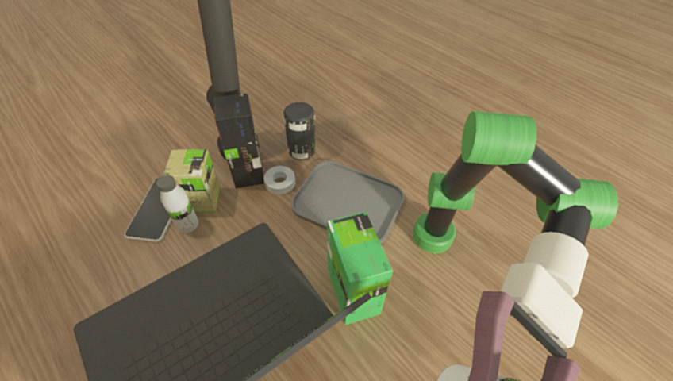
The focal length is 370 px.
- In this picture, how far from the camera is the tray at [347, 197], in centimetres?
- Around 80.3 cm
- How far away does the box at [195, 178] sit from the point where this was shot, in centimetres?
- Around 69.0 cm
- Quick one: how much further out is the spot at pixel [351, 203] than the spot at pixel [276, 322], in centimetres?
- Around 17.1 cm
